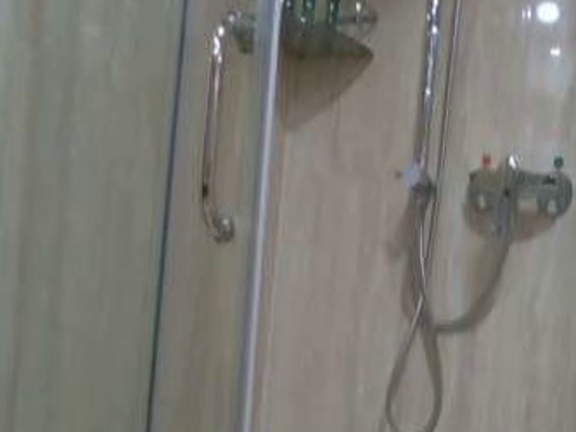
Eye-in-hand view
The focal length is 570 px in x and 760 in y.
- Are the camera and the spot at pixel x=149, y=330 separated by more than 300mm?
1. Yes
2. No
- 1.
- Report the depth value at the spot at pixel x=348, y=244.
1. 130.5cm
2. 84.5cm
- 1.
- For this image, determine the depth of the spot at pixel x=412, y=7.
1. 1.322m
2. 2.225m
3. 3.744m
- 1.
